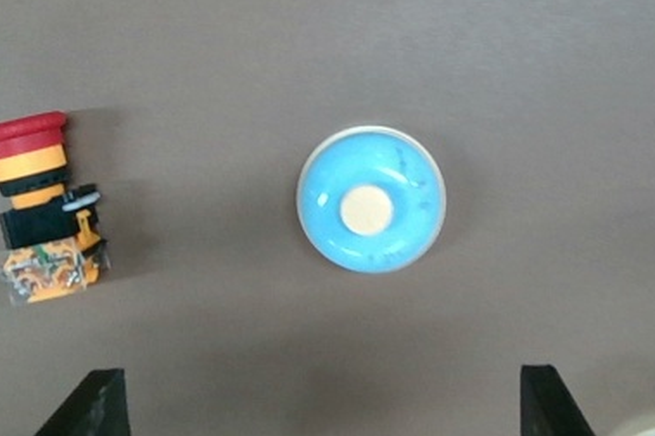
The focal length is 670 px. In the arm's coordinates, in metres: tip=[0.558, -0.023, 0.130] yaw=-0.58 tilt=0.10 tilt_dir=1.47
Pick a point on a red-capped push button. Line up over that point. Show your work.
Red-capped push button: at (40, 208)
Spot straight below the gripper: (351, 273)
Offset right in the picture ≈ -0.128 m
Offset up in the picture ≈ 0.028 m
Picture right, in the arm's axes = (cos(yaw), sin(yaw)) = (cos(-0.58), sin(-0.58)) = (0.836, -0.548)
Picture up, in the arm's axes = (-sin(yaw), cos(yaw)) = (0.548, 0.836)
Move = offset right × picture right + offset up × picture up = -0.128 × (0.836, -0.548) + 0.028 × (0.548, 0.836) = (-0.092, 0.094) m
Target = tip + move = (0.558, -0.023) + (-0.092, 0.094) = (0.466, 0.071) m
Distance to move = √((-0.092)² + 0.094²) = 0.132 m
Lined up before moving (within 0.02 m)? 0.132 ≥ 0.02, so no
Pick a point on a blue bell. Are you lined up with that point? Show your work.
Blue bell: at (372, 201)
Spot straight below the gripper: (351, 273)
Offset right in the picture ≈ 0.010 m
Offset up in the picture ≈ 0.032 m
Picture right, in the arm's axes = (cos(yaw), sin(yaw)) = (cos(-0.58), sin(-0.58)) = (0.836, -0.548)
Picture up, in the arm's axes = (-sin(yaw), cos(yaw)) = (0.548, 0.836)
Move = offset right × picture right + offset up × picture up = 0.010 × (0.836, -0.548) + 0.032 × (0.548, 0.836) = (0.026, 0.021) m
Target = tip + move = (0.558, -0.023) + (0.026, 0.021) = (0.584, -0.002) m
Distance to move = √(0.026² + 0.021²) = 0.033 m
Lined up (within 0.02 m)? 0.033 ≥ 0.02, so no
